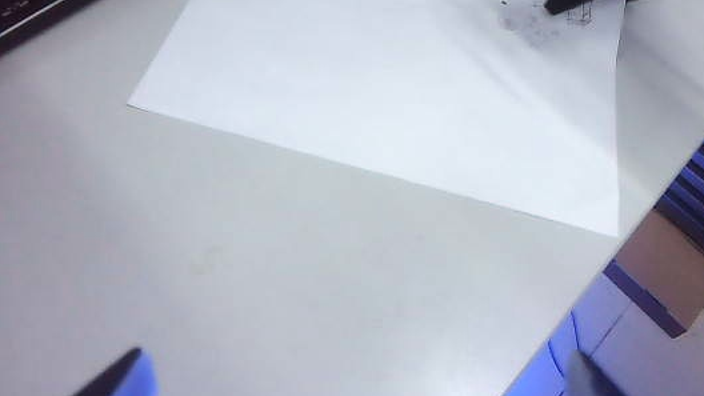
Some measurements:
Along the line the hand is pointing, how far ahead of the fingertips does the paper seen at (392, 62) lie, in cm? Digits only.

30.4

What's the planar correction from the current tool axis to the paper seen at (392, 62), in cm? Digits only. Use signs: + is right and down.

(-0.9, 8.4)

